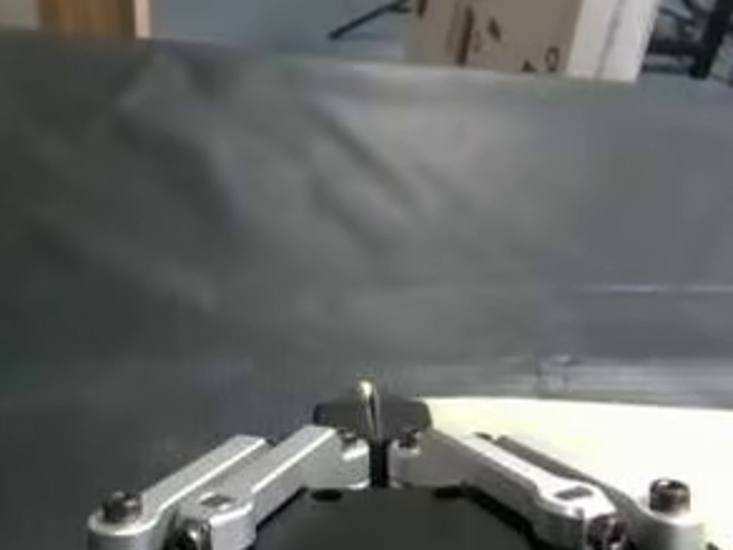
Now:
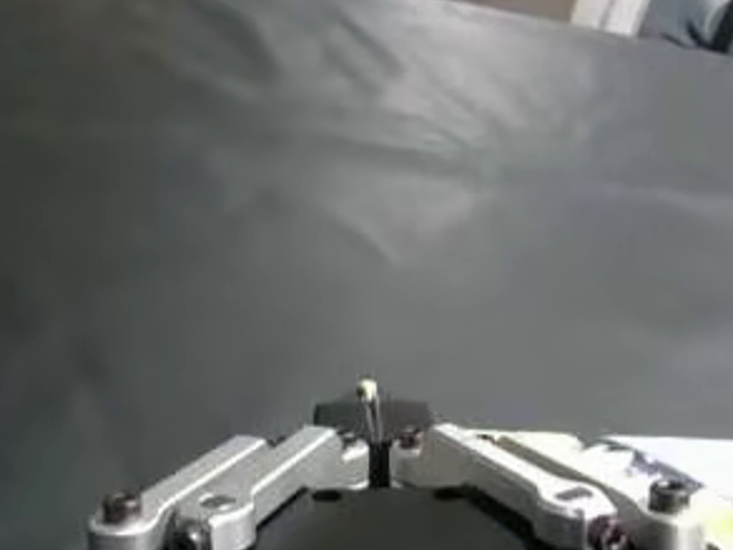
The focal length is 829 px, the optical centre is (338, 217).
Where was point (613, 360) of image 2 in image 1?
out of view
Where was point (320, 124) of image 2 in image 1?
[314, 327]
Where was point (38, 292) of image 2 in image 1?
out of view
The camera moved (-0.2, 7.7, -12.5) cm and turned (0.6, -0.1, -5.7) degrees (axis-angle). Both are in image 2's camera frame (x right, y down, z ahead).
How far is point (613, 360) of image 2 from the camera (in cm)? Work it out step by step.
Match in image 1: out of view, so can't triangulate
Depth ≈ 28.7 cm
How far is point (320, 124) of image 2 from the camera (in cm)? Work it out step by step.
Match in image 1: (314, 327)
Lens distortion: small
Corrected for the turn = (314, 327) rotated by (-0.6, 0.1, 5.7) degrees = (304, 333)
Parallax in y = 333 − 124 = 209 px
Pixels from centre = 333 − 217 = 116 px
Depth = (focal length × move down − pixels from centre × move ahead) ÷ parallax = (829 × 7.7 − 116 × (-12.5)) ÷ 209 = (6383.3 − (-1450)) ÷ 209 = 7833.3 ÷ 209 = 37.5 cm
